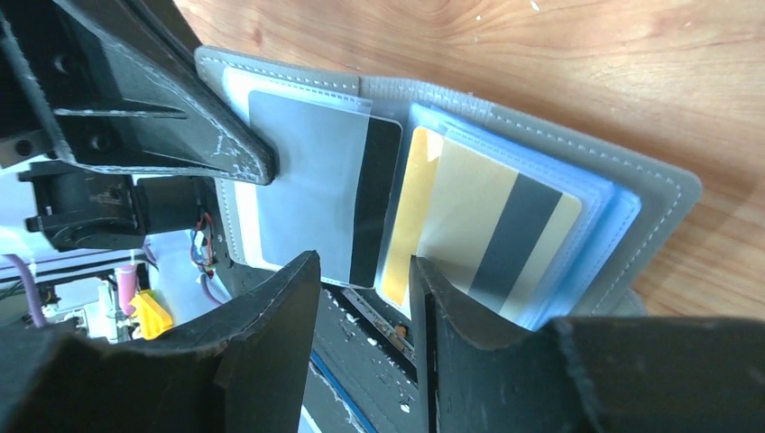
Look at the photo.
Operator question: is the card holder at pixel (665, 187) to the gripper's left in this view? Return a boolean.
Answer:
False
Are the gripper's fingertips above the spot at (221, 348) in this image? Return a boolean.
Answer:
True
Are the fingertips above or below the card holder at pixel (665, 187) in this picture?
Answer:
Below
